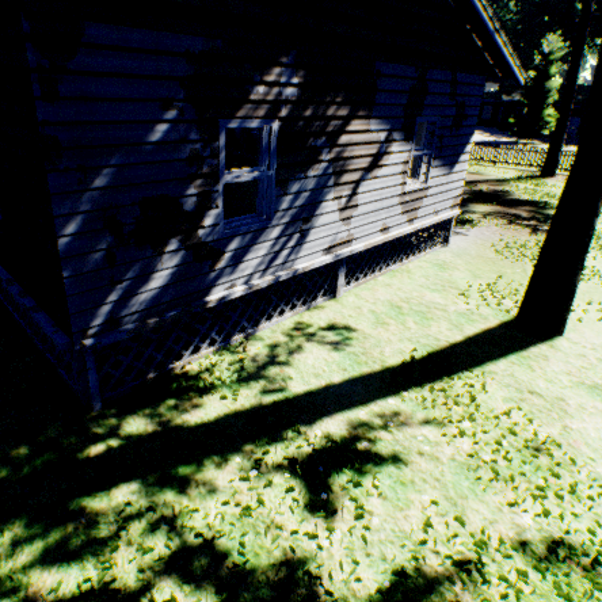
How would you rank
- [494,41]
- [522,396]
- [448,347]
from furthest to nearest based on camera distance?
[494,41] → [448,347] → [522,396]

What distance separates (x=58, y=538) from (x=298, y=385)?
327cm

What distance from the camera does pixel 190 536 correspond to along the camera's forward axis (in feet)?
14.5

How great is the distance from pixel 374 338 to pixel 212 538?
14.2ft

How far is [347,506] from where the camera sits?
4805mm

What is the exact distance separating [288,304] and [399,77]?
15.8 ft

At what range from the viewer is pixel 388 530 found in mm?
4595

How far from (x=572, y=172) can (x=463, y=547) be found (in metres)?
6.09

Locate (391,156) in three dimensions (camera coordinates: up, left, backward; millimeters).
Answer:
(2944, -1820, -8526)

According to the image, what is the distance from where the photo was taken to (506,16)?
208ft

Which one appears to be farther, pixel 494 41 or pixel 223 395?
pixel 494 41

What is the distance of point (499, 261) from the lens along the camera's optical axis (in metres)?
11.5

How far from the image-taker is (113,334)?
17.7 ft

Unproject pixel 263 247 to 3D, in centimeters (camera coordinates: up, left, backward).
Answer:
(88, 60, -686)

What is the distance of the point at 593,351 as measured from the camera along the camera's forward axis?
7809 mm

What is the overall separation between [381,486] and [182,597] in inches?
88.6

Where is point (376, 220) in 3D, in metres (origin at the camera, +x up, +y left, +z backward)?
(1.73, -1.58, -8.99)

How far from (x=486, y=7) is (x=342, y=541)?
9336 millimetres

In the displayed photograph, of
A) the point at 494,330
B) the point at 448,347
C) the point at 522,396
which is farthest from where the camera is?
the point at 494,330

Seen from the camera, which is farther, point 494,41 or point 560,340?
point 494,41

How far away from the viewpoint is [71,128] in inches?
166

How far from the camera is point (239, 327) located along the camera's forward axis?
728 cm

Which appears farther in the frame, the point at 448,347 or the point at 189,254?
the point at 448,347
